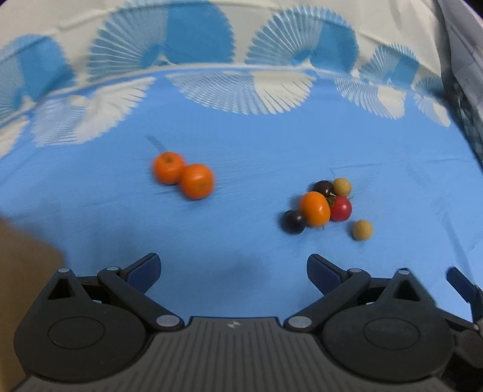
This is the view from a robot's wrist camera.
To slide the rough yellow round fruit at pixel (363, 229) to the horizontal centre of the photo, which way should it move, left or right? left
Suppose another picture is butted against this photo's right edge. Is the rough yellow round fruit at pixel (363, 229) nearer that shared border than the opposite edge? yes
